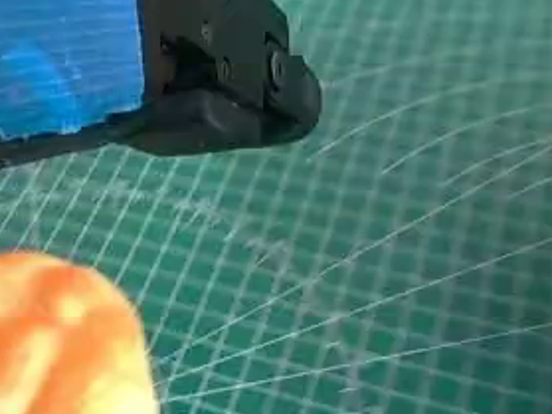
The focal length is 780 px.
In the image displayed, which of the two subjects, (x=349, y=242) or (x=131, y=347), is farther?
(x=349, y=242)

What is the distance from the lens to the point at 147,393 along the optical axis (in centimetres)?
18.9

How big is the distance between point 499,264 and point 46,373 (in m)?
0.137

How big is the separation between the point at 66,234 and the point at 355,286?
0.311ft

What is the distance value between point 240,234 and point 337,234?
0.030 metres

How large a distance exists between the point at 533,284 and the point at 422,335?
0.036 m

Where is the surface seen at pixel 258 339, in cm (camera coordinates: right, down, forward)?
(-0.5, 3.8, 22.5)

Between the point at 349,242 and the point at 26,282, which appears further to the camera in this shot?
the point at 349,242

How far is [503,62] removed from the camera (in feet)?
0.972

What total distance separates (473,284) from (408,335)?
26 millimetres

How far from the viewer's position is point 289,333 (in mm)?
227

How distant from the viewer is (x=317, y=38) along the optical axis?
0.309 metres

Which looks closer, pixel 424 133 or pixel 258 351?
pixel 258 351

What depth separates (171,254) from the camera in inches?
9.67

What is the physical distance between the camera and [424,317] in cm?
22.9

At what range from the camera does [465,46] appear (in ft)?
0.993

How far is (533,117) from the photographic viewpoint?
0.914 ft

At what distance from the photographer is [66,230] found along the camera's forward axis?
25.3cm

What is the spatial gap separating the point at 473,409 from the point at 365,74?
0.133m

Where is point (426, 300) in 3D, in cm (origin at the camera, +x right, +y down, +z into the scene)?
(4.2, 2.7, 23.3)

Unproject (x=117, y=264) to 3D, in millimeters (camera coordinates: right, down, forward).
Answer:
(-51, 18, 244)
